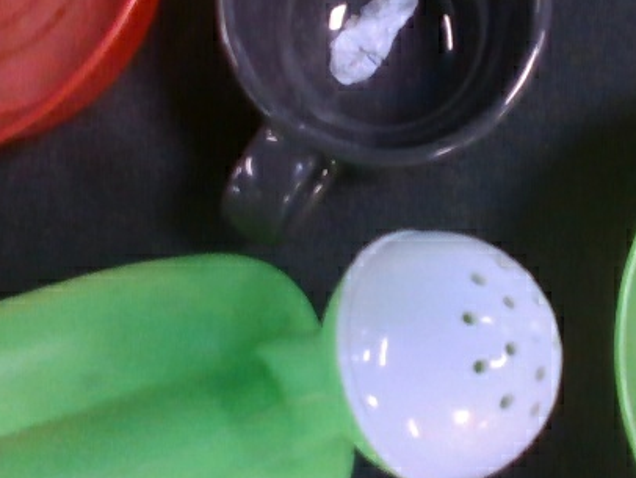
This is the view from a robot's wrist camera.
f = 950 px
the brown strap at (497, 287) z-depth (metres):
No brown strap in view
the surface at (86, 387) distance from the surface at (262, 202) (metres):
0.060
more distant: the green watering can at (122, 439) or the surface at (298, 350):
surface at (298, 350)
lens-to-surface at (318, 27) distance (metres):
0.218
